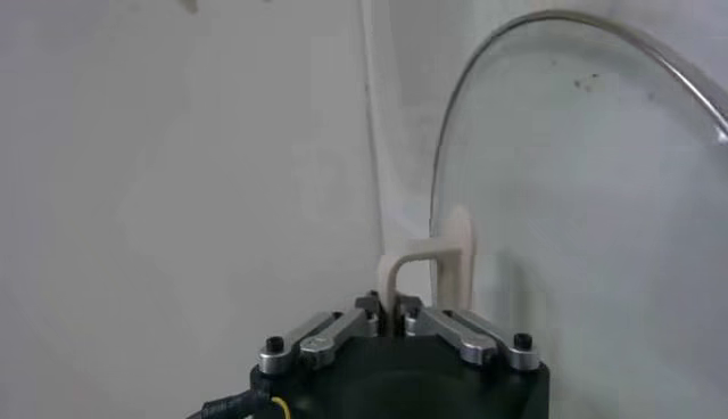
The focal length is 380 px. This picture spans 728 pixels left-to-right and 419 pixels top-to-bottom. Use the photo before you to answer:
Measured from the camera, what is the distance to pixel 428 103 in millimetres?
332

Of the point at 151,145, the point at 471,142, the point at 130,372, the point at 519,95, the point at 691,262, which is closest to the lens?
the point at 691,262

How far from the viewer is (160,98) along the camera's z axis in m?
0.545

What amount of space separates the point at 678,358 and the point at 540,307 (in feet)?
0.254

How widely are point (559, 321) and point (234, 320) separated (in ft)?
1.806

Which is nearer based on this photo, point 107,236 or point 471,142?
point 471,142

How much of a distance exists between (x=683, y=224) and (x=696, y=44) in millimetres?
56

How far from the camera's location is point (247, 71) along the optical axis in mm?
560

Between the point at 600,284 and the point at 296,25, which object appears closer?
the point at 600,284

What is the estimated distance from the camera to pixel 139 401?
2.043 feet

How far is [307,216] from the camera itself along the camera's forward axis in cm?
61.7

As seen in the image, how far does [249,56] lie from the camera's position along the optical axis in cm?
55.7

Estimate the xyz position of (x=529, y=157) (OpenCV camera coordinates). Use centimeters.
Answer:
(8.8, -3.1, 19.9)

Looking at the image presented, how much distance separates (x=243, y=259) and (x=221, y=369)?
0.199 m

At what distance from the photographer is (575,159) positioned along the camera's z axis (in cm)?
16.6

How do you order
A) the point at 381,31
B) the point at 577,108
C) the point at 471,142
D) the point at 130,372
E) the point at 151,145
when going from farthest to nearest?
the point at 130,372
the point at 151,145
the point at 381,31
the point at 471,142
the point at 577,108

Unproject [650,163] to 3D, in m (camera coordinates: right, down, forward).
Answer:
(0.101, -0.018, 0.131)

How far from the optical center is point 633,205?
14.0cm

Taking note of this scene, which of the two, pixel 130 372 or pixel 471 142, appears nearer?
pixel 471 142

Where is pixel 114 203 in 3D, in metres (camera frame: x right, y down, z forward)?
(-0.376, -0.019, 0.560)

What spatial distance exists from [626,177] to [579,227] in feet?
0.111

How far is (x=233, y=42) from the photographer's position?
54.9 cm

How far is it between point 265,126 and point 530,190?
1.527 ft
